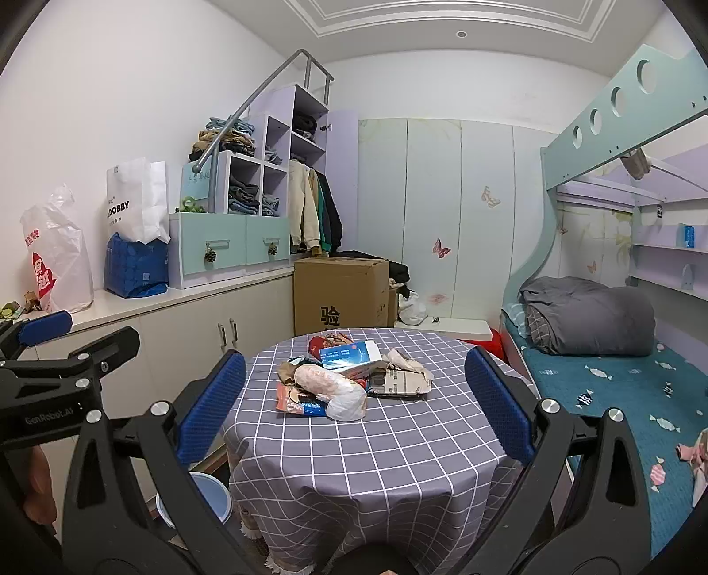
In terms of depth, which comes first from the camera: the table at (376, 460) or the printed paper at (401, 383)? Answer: the table
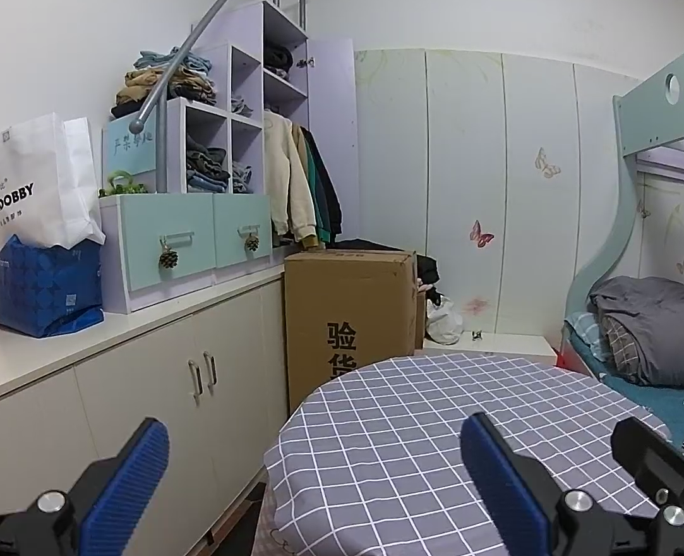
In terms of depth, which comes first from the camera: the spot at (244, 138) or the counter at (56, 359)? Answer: the counter at (56, 359)
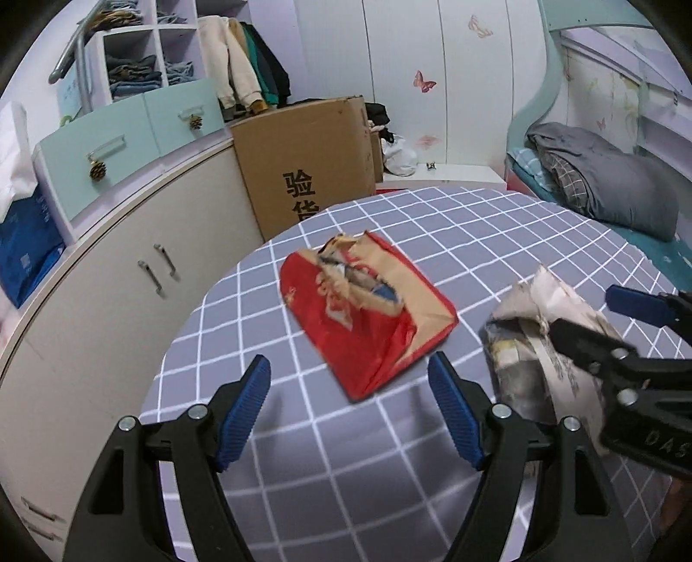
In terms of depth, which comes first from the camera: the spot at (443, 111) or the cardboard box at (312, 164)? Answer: the cardboard box at (312, 164)
